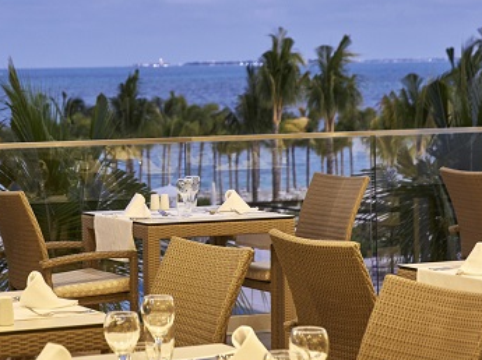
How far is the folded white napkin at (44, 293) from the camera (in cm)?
469.9
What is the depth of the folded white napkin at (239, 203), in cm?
778.5
